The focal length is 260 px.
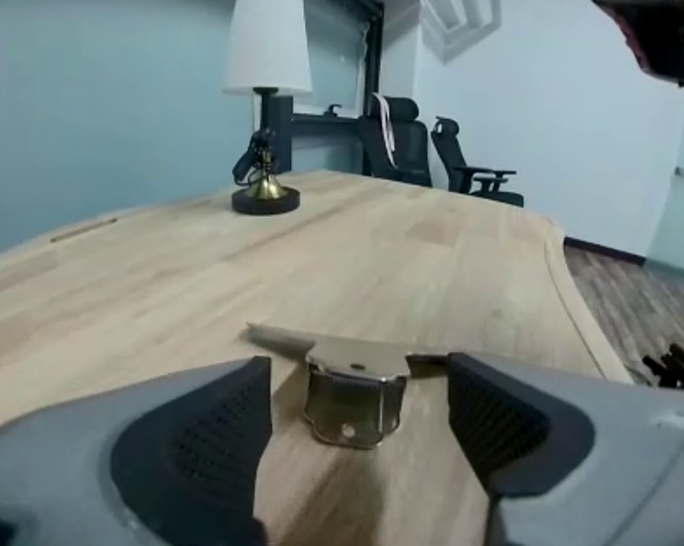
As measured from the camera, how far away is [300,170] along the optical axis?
1362 mm

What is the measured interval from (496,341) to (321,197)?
1.502 feet

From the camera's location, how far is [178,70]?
2.101 ft

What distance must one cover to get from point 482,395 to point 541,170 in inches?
107.76

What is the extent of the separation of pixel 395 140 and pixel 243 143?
894 mm

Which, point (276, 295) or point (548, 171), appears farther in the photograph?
point (548, 171)

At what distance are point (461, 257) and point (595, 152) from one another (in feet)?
8.592

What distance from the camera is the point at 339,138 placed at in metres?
1.552

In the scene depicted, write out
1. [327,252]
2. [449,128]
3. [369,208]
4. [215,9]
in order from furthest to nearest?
[449,128]
[215,9]
[369,208]
[327,252]

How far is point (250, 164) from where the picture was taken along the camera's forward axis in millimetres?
433

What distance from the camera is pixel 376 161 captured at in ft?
4.408

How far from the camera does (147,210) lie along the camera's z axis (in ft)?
1.489

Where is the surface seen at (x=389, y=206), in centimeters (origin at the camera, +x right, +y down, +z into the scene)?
(10.0, -13.8, 53.0)

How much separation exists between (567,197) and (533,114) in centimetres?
85.2

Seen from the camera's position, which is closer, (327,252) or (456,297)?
(456,297)

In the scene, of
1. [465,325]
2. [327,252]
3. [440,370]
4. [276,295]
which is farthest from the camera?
[327,252]

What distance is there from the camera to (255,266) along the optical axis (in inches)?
12.04

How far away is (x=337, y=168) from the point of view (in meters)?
1.662

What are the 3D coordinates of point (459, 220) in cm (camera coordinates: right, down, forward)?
(23.0, -9.9, 47.7)

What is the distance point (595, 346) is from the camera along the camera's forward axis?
0.186 meters

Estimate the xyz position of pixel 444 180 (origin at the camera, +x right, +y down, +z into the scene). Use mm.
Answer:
(974, -873, 2292)

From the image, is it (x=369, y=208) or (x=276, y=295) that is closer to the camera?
(x=276, y=295)

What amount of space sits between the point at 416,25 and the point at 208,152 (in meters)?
1.516
